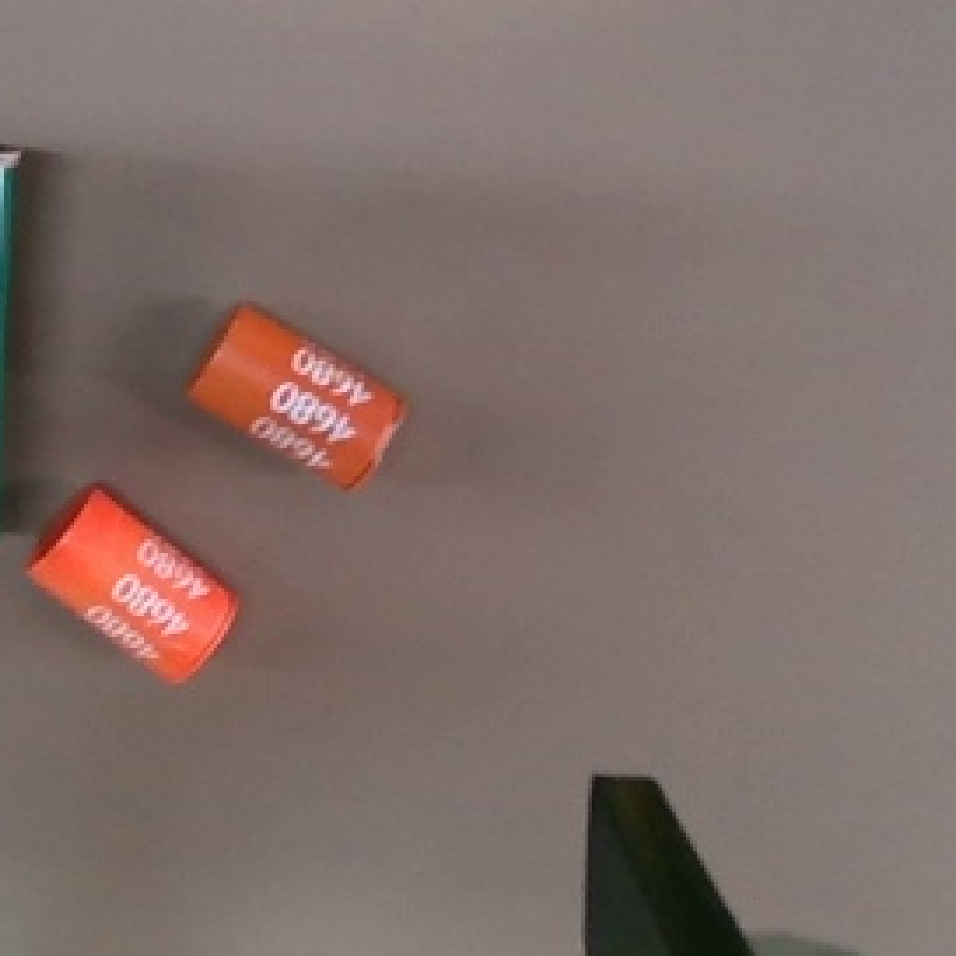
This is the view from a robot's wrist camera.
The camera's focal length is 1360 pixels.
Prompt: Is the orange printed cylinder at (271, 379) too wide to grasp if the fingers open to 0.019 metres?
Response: yes

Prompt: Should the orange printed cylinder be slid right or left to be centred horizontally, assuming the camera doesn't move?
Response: right

